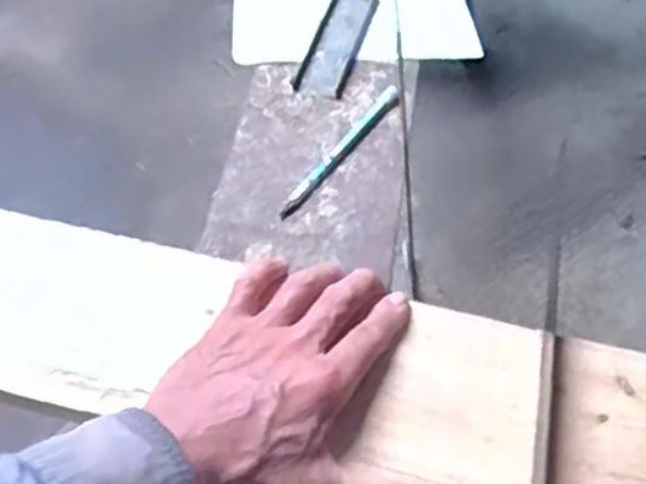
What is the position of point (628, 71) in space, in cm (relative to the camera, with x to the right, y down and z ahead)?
(51.7, -28.9, 137.8)

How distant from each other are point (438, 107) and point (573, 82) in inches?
10.02

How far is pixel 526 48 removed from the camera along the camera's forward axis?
1388 millimetres

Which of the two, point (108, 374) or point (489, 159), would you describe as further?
point (489, 159)

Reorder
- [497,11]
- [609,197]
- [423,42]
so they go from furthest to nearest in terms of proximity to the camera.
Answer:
[497,11], [609,197], [423,42]

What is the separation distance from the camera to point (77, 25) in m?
1.542

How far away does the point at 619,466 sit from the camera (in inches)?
17.03

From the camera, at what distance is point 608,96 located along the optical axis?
4.383 feet

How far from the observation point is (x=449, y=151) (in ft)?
4.062

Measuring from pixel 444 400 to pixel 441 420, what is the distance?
0.042ft

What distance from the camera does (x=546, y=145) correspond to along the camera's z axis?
126.9 cm

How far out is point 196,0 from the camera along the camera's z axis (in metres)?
1.620

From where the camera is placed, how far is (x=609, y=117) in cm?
130.5

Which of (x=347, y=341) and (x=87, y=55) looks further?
(x=87, y=55)

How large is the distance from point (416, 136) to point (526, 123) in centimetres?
19.2

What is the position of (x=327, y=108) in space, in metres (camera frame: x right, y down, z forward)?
(0.004, -0.104, 0.637)

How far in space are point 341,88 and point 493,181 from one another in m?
0.622

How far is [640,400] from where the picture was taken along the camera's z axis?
1.509ft

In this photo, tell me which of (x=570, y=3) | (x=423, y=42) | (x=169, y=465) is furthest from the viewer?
(x=570, y=3)

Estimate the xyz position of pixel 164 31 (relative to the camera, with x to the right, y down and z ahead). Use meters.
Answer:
(-0.300, -0.400, 1.550)

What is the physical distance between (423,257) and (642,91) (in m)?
0.517

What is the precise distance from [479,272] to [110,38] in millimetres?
841
